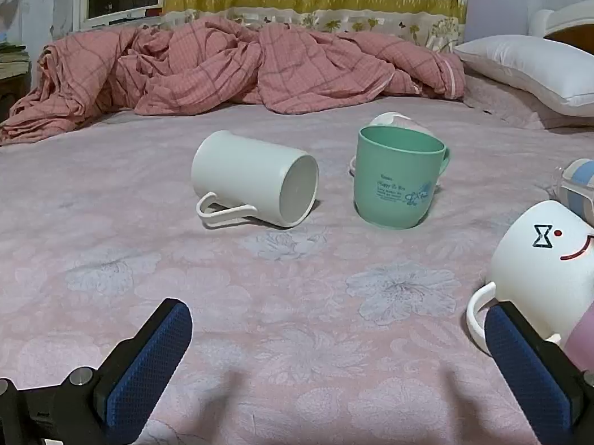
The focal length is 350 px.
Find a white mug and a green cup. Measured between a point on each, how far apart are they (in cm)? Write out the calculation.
White mug: pixel (269, 182), depth ≈ 30.5 cm
Green cup: pixel (401, 164), depth ≈ 31.6 cm
Difference in the image plane ≈ 12.0 cm
Depth difference = 31.6 - 30.5 = 1.1 cm
Total distance = √(difference in the image plane² + depth difference²) = √(12.0² + 1.1²) = 12.1 cm
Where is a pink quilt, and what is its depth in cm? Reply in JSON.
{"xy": [203, 64], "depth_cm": 89.4}
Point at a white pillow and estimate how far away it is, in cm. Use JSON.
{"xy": [571, 79], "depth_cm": 71.9}
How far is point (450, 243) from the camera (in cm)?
30.5
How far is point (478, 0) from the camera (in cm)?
123.9
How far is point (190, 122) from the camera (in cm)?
76.4
